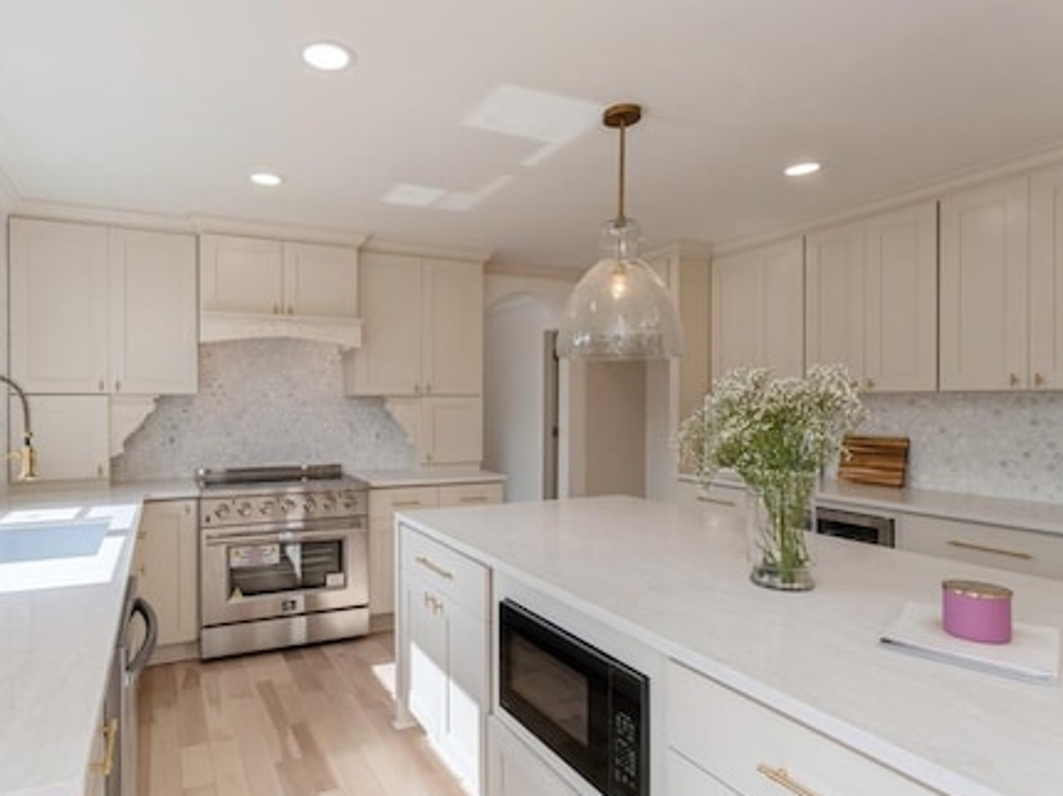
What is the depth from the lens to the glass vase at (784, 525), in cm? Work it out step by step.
Edges: (781, 472), (781, 591)
Actual span across the view ≈ 28.2 cm
Span in the image = 591 − 472 = 119 px
Focal length ≈ 640 px
Depth = focal length × actual span / span in the image = 640 × 28.2 / 119 = 151.7 cm
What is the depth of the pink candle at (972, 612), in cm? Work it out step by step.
Edges: (941, 612), (1012, 612)
Actual span across the view ≈ 12.6 cm
Span in the image = 1012 − 941 = 71 px
Depth = focal length × actual span / span in the image = 640 × 12.6 / 71 = 113.6 cm
